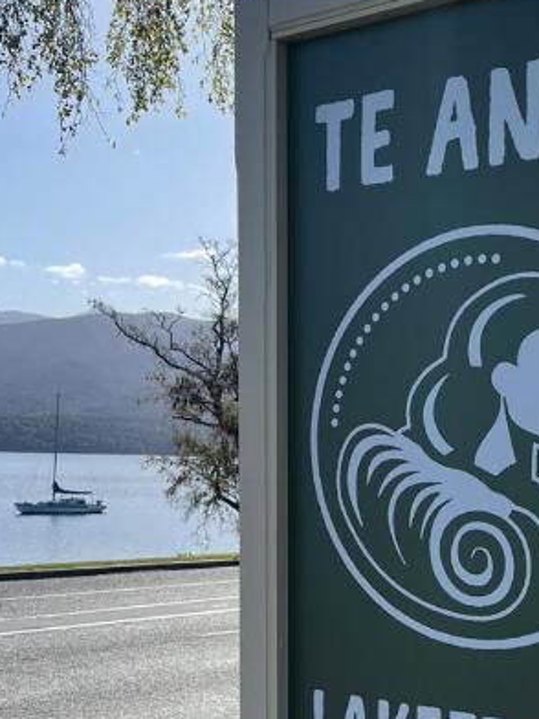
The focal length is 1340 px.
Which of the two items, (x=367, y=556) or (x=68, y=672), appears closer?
(x=367, y=556)

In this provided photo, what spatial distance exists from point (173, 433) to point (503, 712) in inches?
1364

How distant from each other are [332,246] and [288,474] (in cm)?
42

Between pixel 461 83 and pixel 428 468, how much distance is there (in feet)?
2.12

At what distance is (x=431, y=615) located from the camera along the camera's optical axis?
2253 mm

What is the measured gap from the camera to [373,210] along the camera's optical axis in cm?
240

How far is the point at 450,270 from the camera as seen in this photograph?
227 centimetres

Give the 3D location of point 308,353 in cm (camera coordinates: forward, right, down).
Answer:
(248, 7, -1)

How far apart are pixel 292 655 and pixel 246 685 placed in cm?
12

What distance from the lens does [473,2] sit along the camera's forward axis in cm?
230

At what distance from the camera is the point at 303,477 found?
247cm

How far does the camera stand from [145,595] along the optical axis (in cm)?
1522

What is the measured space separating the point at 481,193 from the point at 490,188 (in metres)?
0.02

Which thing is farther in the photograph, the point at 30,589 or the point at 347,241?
the point at 30,589

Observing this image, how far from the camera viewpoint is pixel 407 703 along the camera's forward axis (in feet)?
7.48

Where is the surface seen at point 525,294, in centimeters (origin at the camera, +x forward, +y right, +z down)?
(216, 41, -10)

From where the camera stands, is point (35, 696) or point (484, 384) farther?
point (35, 696)

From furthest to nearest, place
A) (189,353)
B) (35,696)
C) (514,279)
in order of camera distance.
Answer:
1. (189,353)
2. (35,696)
3. (514,279)

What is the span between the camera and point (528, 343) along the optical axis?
2.14 m

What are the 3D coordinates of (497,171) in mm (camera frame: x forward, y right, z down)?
(2215, 373, -304)

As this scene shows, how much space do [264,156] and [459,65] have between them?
44 cm

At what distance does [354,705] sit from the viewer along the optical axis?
237 centimetres

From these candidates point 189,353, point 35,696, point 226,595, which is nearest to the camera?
point 35,696
